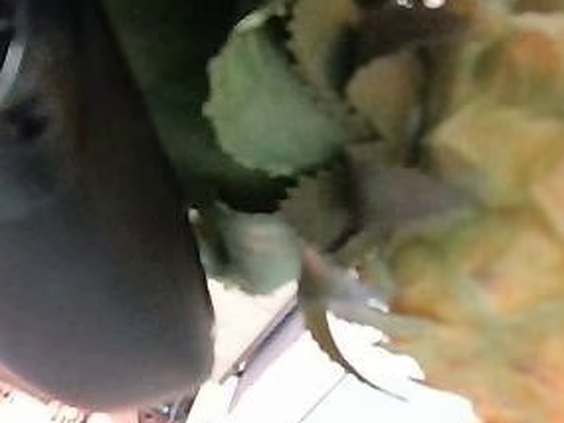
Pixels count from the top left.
Prompt: Straight-line distance, the surface at (x=523, y=305) to the surface at (x=28, y=257) in centimetres? Roughly is fine. Digits only.
Response: 6

Prompt: How far from the camera would you say the surface at (x=80, y=22) is in centimetres? Roughly is fine. Digits only.
Response: 6

Prompt: Range to the surface at (x=375, y=62) in centimetres? Roughly is fine. Digits only.
Response: 9

Prompt: Estimate how far from the lens the surface at (x=386, y=58) is. Report lengths in centimetres. Roughly is fine. Digits only.
Response: 9

Prompt: Say the depth of the surface at (x=28, y=257). Report lengths in centimetres. Roughly is fine. Digits only.
Response: 6

Prompt: How far does the surface at (x=523, y=305) lie from the point of view of this shot in centimetres? Roughly is fine. Digits only.
Response: 8

